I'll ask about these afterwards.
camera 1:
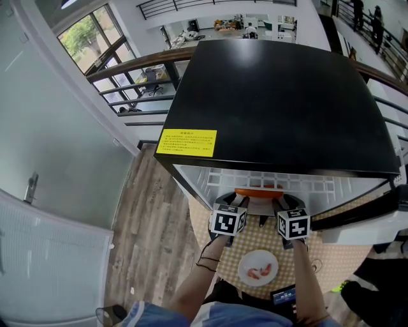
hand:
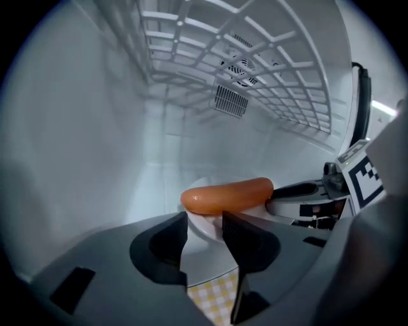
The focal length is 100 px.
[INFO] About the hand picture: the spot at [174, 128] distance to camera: 7.1 inches
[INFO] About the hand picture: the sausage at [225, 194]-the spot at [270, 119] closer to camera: the sausage at [225, 194]
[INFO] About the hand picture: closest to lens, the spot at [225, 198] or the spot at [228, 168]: the spot at [225, 198]
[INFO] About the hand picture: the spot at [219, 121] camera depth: 8.1 inches
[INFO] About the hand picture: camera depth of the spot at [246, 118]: 8.9 inches
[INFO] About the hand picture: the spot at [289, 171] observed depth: 8.7 inches
